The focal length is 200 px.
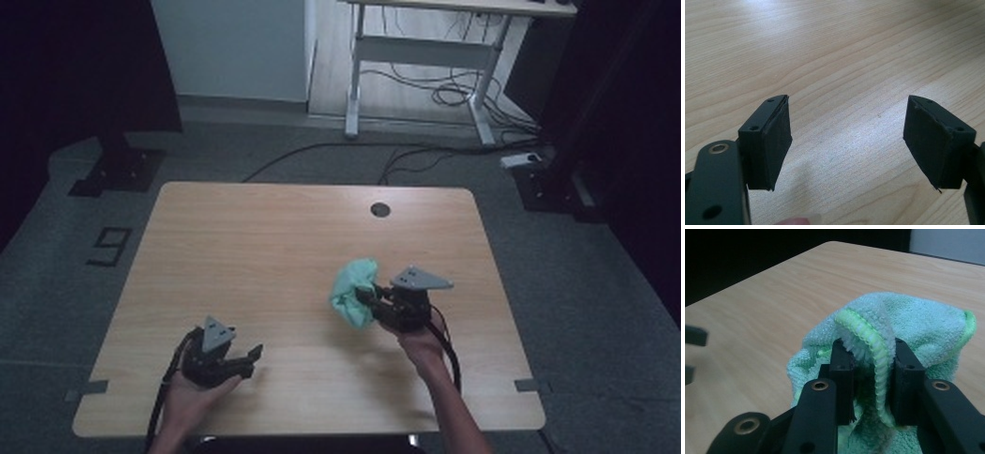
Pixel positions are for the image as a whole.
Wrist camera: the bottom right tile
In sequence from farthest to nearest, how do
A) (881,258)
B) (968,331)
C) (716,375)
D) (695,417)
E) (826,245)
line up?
(826,245)
(881,258)
(716,375)
(695,417)
(968,331)

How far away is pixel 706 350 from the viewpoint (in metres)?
0.331

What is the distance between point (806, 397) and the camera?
0.211 feet

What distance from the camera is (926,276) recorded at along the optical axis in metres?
0.378

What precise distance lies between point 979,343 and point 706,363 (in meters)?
0.372

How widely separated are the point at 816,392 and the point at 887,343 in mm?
35

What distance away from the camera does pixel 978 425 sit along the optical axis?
49mm

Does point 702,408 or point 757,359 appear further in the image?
point 757,359

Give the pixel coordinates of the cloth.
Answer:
(914, 323)

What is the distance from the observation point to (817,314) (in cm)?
34.9

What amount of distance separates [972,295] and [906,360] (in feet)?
1.024

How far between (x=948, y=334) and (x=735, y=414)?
0.231 metres

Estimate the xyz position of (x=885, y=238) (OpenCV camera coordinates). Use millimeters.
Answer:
(368, -751, 1460)

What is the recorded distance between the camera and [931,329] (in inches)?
3.95

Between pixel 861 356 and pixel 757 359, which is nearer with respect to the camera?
pixel 861 356

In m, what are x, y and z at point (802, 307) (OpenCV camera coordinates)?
(-0.057, -0.062, 0.373)

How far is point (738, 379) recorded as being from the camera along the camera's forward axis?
0.272 metres

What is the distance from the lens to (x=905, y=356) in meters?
0.078
